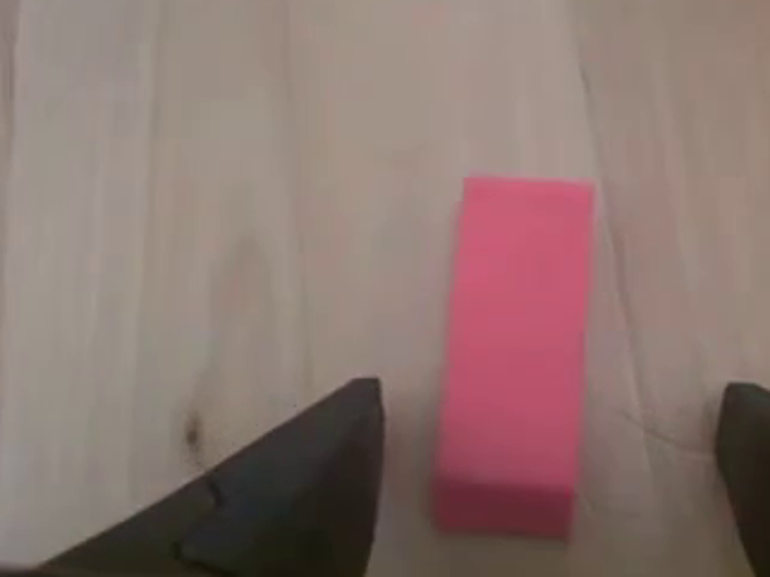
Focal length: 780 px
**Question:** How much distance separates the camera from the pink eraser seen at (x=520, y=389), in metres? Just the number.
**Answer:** 0.100

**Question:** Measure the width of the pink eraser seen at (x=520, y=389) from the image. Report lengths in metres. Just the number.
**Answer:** 0.018

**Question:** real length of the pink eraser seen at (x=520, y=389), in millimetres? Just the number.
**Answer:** 48

